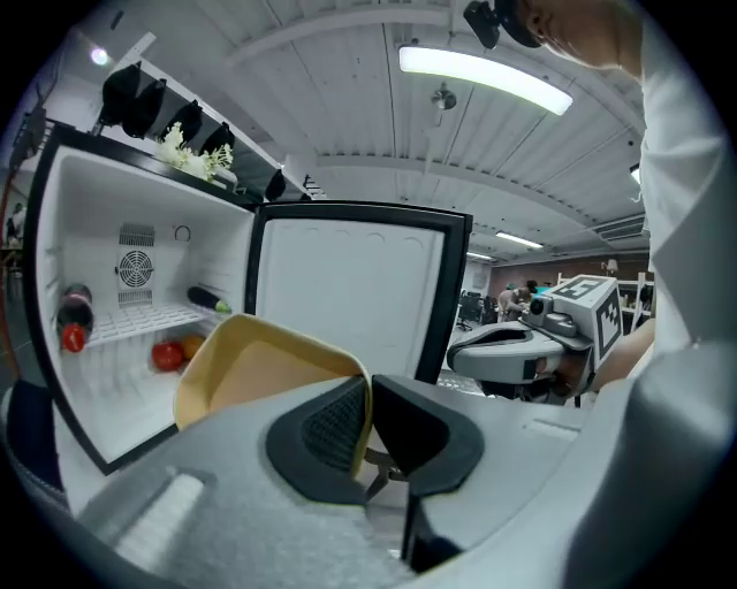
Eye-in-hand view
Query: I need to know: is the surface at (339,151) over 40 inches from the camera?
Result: yes
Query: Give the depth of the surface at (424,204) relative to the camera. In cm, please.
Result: 360.8
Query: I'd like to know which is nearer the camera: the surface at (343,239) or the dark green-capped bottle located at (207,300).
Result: surface at (343,239)
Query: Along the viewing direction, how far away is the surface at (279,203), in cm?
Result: 31.8
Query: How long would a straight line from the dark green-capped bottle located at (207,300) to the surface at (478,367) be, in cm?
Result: 53.8
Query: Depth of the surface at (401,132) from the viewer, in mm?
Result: 1710
